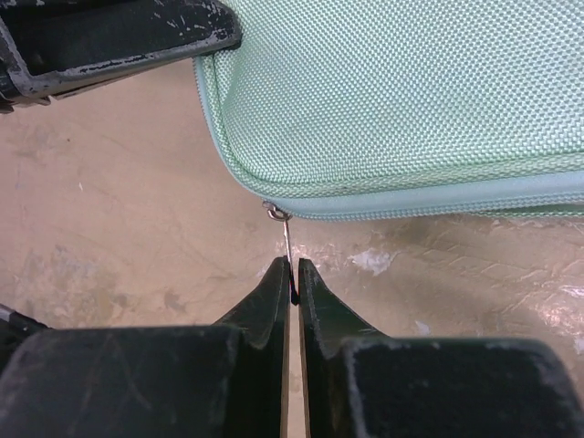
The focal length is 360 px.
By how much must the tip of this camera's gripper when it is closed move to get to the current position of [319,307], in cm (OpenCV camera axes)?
(0.7, 0.3, -5.8)

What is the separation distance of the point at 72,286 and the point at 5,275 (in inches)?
3.99

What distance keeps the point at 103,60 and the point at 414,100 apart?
0.353 feet

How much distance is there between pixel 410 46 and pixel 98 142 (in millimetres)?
273

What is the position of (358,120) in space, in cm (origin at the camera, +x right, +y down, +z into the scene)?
(1.9, -3.4, 11.8)

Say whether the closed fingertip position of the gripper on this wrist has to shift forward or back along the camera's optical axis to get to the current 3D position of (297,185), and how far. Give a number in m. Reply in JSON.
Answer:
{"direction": "back", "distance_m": 0.029}

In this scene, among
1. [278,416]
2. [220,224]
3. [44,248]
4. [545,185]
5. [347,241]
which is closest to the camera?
[278,416]

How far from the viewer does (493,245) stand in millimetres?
188

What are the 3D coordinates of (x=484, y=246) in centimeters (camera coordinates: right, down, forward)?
(9.9, 1.2, 19.0)

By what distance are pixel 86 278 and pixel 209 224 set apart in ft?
0.474

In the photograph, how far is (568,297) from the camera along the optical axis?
6.98 inches

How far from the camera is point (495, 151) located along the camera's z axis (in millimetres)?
104

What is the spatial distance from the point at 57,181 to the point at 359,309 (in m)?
0.289

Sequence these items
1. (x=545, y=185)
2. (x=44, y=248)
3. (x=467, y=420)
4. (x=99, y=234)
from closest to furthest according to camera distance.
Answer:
(x=467, y=420) → (x=545, y=185) → (x=99, y=234) → (x=44, y=248)

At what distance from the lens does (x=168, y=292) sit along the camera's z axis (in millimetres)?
280

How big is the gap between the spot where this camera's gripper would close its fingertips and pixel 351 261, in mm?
78

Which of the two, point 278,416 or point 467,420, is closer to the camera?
point 467,420

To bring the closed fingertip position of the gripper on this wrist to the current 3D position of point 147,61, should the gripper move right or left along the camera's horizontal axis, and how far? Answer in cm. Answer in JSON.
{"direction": "left", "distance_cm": 5.5}

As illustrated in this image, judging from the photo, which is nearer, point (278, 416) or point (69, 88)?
point (278, 416)

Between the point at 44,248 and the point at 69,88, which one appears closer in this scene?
the point at 69,88

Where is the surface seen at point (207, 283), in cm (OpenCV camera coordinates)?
(-6.8, 4.3, 26.5)

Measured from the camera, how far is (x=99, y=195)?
0.301m

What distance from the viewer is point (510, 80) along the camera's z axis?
0.104 metres

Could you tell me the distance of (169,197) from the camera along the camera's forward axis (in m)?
0.271

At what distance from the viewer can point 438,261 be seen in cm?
20.0

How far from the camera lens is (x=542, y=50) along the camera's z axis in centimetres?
10.2

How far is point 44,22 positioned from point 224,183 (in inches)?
5.64
